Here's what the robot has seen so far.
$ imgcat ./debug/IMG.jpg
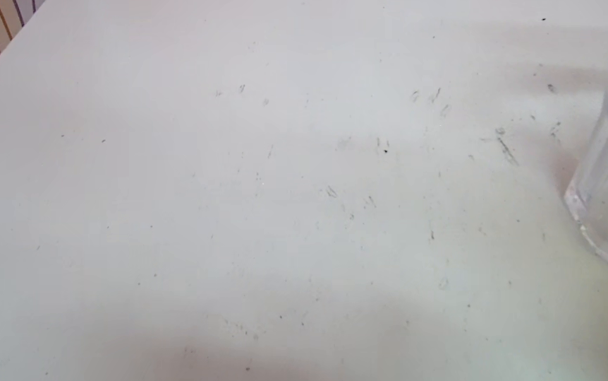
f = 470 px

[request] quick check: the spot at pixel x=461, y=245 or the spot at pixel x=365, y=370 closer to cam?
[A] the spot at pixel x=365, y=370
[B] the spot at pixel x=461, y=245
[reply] A
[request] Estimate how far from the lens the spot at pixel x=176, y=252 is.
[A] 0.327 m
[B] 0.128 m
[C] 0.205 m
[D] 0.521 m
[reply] C
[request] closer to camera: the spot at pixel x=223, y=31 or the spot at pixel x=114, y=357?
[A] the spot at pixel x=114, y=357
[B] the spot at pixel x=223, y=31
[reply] A
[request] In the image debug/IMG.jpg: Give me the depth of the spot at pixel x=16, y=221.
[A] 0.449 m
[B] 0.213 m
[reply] B
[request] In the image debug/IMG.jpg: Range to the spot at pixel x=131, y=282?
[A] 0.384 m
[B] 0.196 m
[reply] B
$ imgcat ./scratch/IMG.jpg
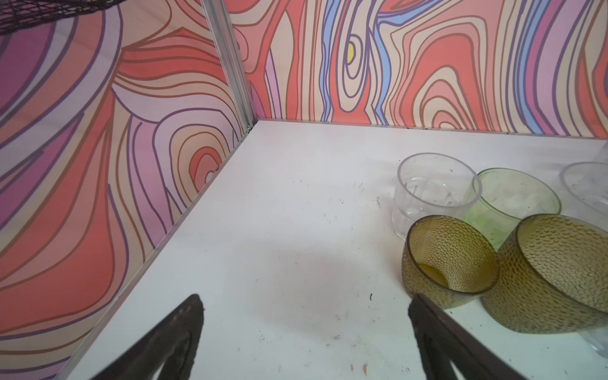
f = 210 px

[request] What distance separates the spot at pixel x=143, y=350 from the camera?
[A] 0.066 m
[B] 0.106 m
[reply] A
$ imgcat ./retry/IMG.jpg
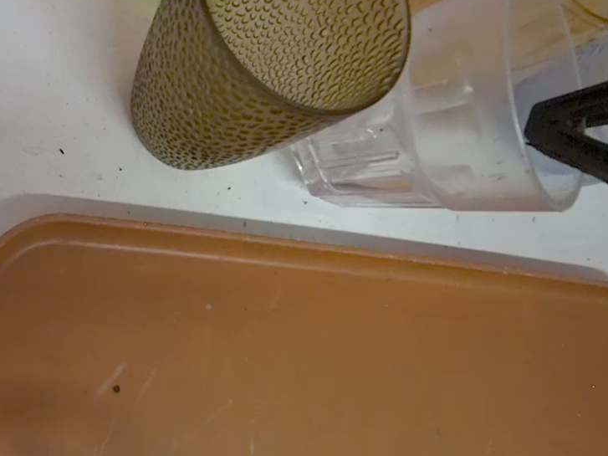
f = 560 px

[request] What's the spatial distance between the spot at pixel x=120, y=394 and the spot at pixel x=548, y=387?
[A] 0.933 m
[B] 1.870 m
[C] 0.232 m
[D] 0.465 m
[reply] C
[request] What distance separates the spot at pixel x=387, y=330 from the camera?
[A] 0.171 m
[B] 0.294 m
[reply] B
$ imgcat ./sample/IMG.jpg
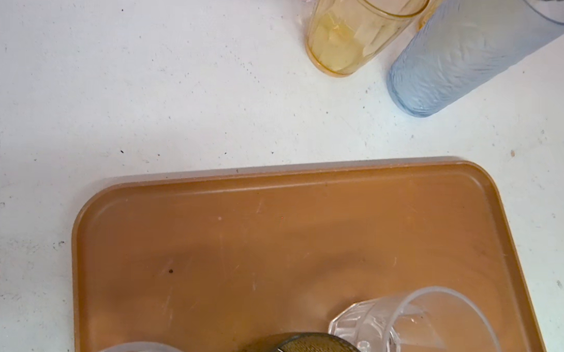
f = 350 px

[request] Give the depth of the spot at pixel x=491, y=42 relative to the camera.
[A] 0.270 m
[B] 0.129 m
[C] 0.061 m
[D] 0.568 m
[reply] A
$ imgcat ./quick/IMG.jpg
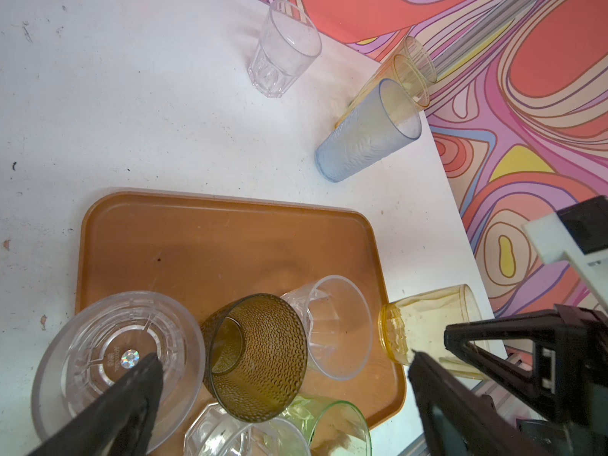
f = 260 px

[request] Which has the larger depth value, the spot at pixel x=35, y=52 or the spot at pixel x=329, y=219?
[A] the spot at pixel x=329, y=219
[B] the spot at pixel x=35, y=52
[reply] A
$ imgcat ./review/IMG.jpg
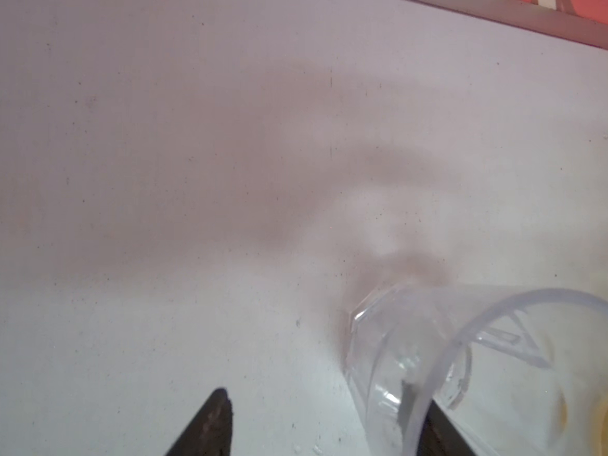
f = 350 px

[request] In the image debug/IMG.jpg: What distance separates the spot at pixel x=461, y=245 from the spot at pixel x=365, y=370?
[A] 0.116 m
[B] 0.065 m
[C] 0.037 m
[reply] B
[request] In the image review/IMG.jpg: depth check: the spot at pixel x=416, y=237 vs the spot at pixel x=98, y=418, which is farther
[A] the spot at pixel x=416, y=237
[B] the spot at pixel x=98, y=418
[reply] A
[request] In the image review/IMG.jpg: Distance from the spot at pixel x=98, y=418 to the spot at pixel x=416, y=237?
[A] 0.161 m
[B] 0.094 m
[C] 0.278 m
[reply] A
